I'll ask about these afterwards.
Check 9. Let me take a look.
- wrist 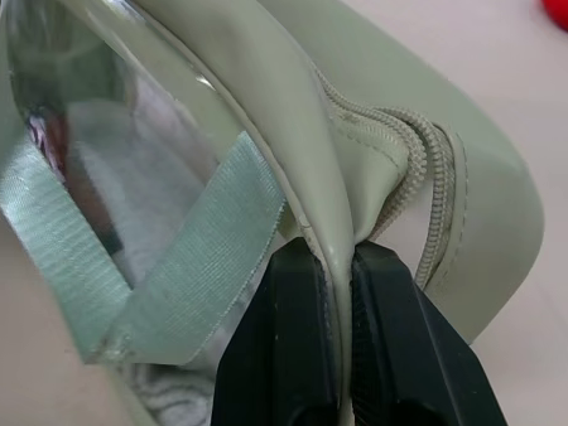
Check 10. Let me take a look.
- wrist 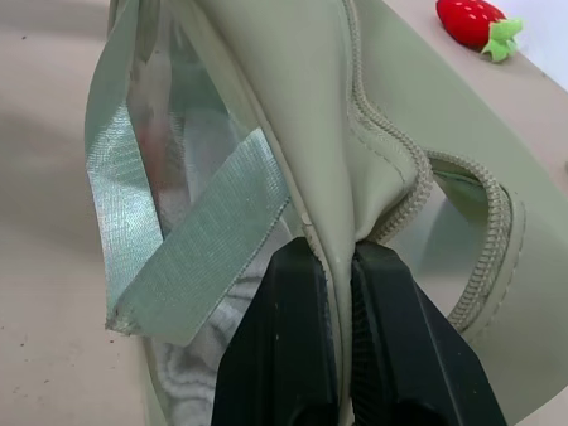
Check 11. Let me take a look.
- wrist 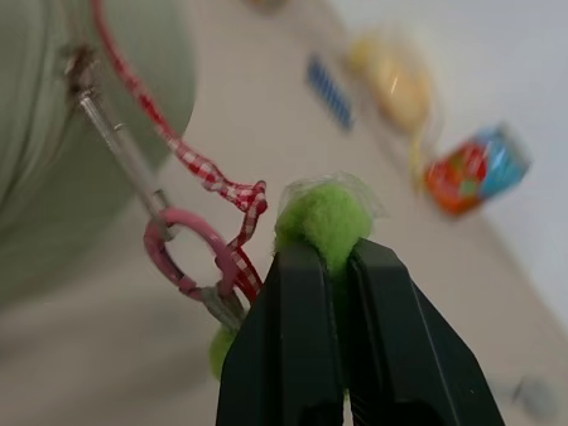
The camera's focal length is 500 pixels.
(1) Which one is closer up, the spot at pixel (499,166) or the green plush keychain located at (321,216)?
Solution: The green plush keychain located at (321,216), by the look of it.
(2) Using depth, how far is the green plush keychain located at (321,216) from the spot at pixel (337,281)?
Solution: Looks like 12 mm.
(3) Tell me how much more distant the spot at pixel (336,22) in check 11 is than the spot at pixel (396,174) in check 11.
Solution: Estimated 103 mm.
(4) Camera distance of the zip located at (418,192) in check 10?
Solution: 97 mm or so.
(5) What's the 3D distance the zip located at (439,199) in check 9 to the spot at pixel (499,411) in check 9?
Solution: Close to 47 mm.
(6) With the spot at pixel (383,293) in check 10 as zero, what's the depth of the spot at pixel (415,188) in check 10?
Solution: The spot at pixel (415,188) in check 10 is 23 mm farther back.
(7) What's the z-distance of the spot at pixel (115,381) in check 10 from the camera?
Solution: Somewhere near 211 mm.
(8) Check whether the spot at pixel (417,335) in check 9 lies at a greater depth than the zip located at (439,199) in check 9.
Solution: no
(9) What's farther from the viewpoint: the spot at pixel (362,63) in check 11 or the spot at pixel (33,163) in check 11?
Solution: The spot at pixel (362,63) in check 11 is further away.
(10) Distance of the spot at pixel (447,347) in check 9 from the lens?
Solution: 69 mm from the camera.
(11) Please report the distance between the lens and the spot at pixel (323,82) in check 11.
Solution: Looks like 471 mm.
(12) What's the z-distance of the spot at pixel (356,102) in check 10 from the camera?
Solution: I'd say 113 mm.
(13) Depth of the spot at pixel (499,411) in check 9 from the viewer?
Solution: That's 62 mm.
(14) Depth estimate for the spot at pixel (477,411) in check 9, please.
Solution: 62 mm from the camera.
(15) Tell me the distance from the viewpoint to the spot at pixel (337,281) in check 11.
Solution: About 85 mm from the camera.
